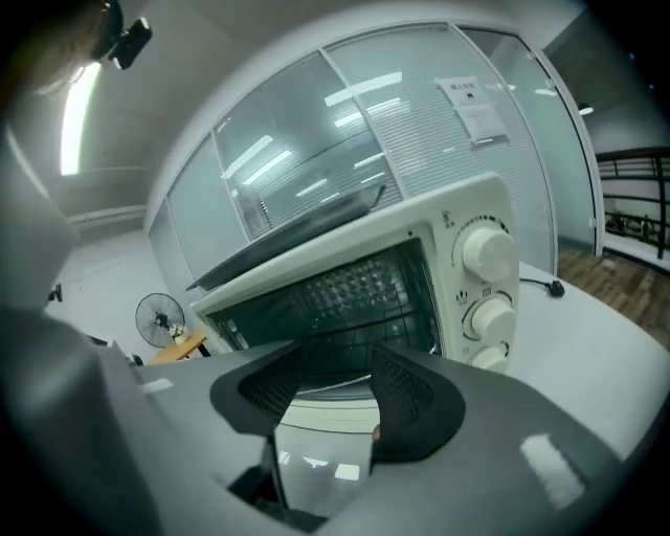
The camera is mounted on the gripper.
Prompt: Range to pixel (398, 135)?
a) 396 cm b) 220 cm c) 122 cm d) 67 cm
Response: d

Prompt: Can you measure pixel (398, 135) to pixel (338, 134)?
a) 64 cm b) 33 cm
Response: b

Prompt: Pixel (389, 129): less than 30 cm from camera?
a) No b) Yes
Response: a

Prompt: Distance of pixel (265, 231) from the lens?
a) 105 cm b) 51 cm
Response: a

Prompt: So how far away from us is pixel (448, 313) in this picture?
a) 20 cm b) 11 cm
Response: b

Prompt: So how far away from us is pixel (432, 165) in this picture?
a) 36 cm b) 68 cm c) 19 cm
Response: b

